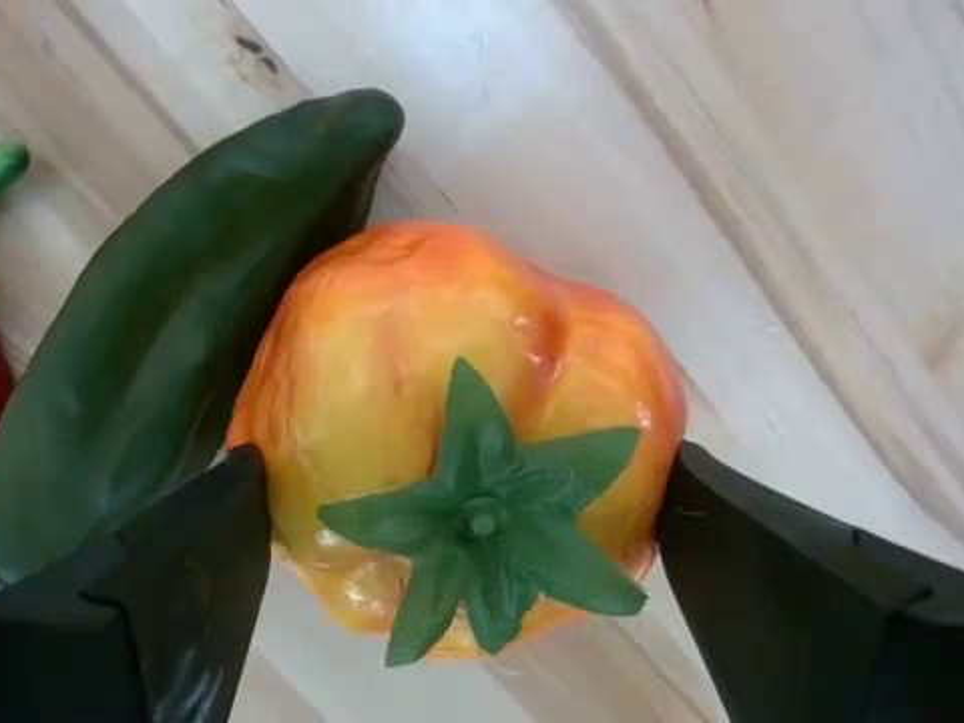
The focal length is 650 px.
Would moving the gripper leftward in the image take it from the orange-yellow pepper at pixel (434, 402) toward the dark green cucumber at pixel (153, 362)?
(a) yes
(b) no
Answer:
a
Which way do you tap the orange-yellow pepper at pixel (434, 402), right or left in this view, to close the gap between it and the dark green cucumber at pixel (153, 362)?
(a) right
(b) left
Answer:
b
